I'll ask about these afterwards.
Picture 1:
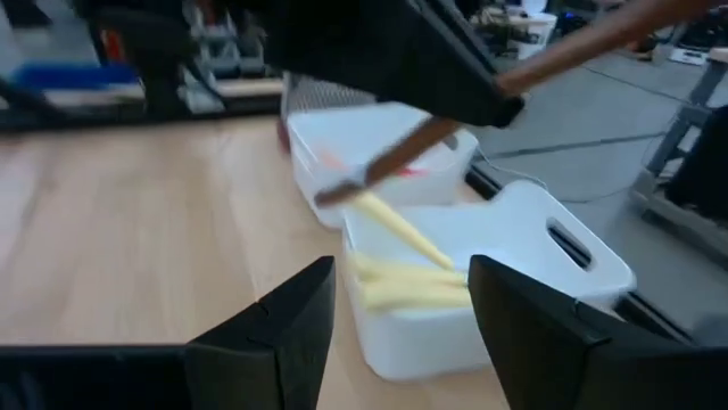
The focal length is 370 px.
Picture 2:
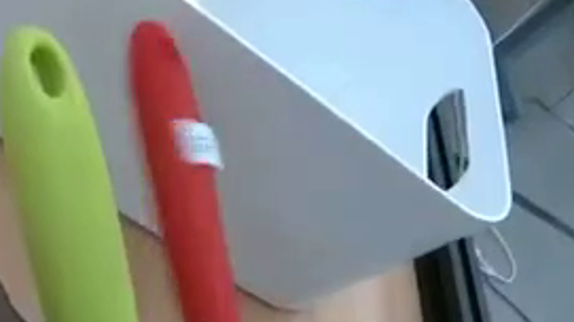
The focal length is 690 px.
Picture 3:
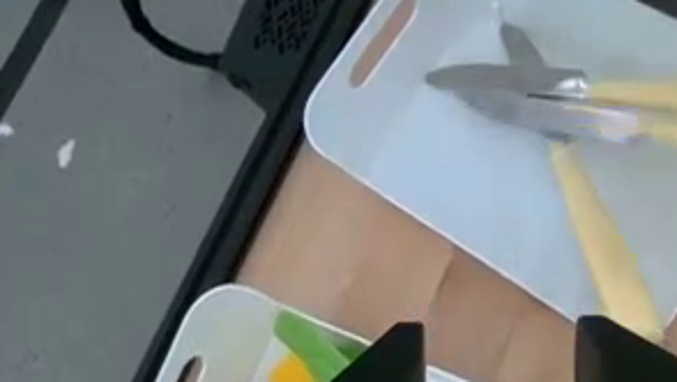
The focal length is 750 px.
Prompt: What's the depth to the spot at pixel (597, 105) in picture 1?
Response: 350.0 centimetres

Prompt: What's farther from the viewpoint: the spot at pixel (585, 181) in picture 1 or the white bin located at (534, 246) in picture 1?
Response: The spot at pixel (585, 181) in picture 1

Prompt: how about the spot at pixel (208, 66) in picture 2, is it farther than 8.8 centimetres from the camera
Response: Yes

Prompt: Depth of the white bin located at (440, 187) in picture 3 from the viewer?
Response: 41.4 centimetres

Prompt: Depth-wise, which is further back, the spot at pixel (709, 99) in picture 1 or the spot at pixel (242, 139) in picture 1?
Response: The spot at pixel (709, 99) in picture 1

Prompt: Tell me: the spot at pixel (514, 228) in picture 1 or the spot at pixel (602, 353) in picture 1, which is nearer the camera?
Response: The spot at pixel (602, 353) in picture 1

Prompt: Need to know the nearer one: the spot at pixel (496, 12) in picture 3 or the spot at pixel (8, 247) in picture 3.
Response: The spot at pixel (496, 12) in picture 3

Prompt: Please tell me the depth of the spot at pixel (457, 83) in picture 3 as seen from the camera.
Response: 41.7 centimetres

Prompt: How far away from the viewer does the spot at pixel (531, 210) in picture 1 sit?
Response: 34.8 centimetres

